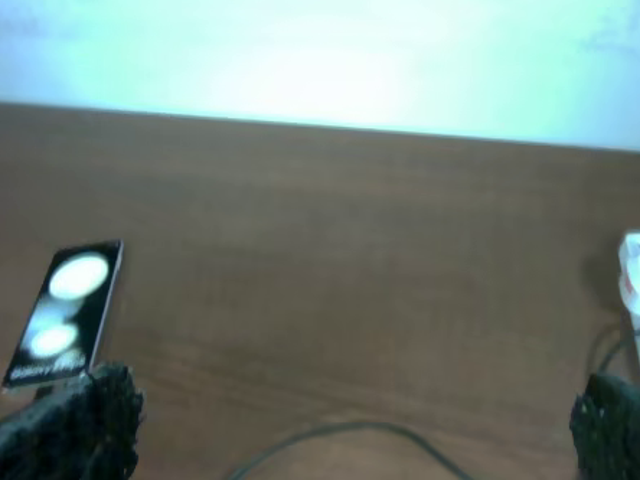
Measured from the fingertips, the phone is 425 millimetres away.
